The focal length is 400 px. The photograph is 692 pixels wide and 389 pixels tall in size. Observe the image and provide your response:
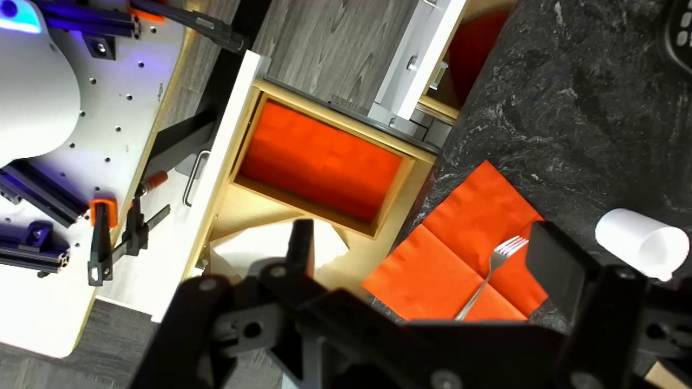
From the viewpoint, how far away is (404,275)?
58.5 centimetres

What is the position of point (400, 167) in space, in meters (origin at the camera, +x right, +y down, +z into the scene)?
(0.088, -0.048, 0.674)

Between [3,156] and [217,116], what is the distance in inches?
34.07

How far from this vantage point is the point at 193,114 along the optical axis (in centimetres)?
124.9

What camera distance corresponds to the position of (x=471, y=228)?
57.0 cm

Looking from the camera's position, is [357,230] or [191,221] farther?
[357,230]

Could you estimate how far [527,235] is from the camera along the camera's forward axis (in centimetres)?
57.9

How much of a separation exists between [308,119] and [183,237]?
265 mm

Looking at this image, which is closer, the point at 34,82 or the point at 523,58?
the point at 34,82

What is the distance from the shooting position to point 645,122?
0.546 m

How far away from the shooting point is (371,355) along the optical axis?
0.078 m

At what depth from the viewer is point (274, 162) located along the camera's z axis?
2.168 ft

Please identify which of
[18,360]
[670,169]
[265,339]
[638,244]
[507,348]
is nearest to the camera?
[507,348]

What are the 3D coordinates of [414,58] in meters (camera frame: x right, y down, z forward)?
(0.099, -0.204, 0.590)

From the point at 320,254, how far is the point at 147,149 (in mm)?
350

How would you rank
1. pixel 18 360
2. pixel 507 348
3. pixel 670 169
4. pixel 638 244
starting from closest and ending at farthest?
pixel 507 348, pixel 638 244, pixel 670 169, pixel 18 360

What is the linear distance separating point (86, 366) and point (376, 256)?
1498mm

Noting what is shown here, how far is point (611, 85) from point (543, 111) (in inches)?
3.78

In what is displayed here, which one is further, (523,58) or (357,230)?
(357,230)

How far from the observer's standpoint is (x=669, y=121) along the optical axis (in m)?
0.549

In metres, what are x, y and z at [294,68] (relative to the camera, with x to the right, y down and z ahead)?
(-0.181, -0.423, 1.323)

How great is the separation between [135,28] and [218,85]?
2.757ft

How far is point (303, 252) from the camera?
0.129 metres
